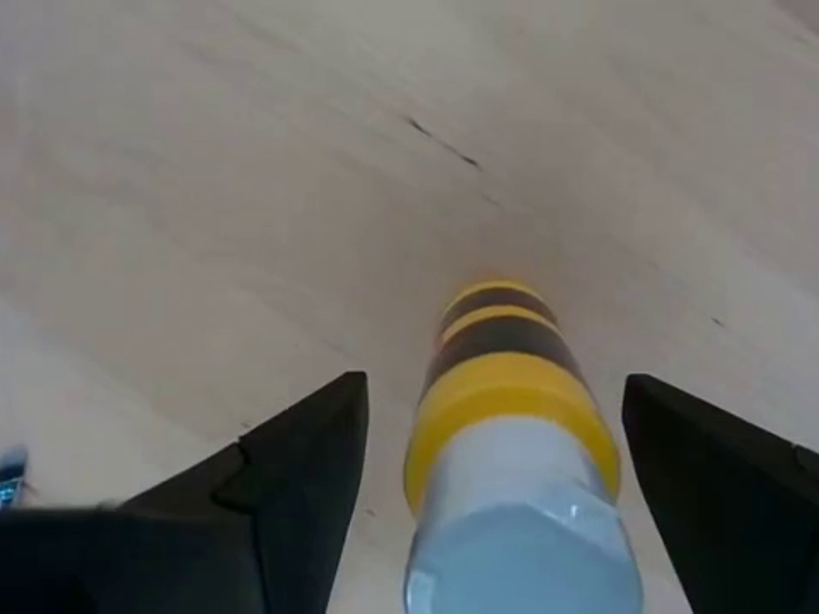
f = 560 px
**Question:** The gripper tips — how far from the thin brush at column 11, row 466? In cm, please.
**Answer:** My estimate: 17.0 centimetres.

